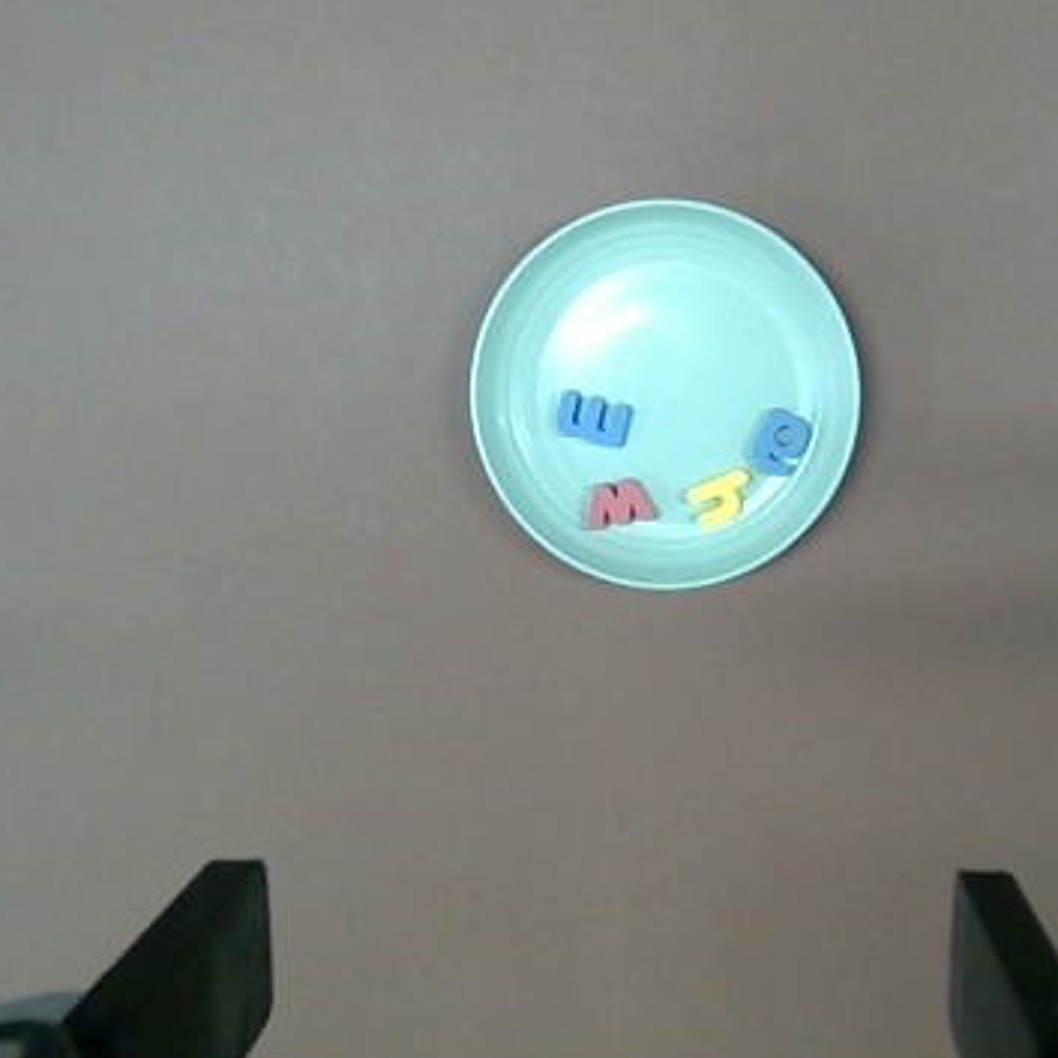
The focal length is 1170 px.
Distance of the green plate from the lens (inches)?
Answer: Approximately 24.2 inches
teleop here, will the green plate fit between the pads at 6 inches open?
Answer: No
